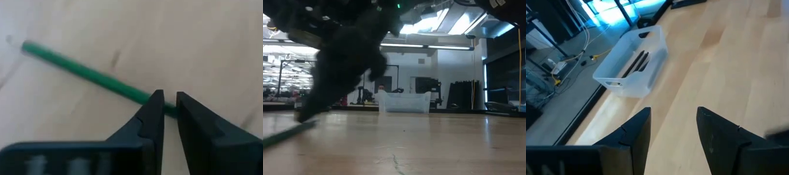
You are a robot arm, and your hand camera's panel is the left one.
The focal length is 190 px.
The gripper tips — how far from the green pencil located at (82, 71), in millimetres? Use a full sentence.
The green pencil located at (82, 71) is located 54 mm from the end effector's fingertips.
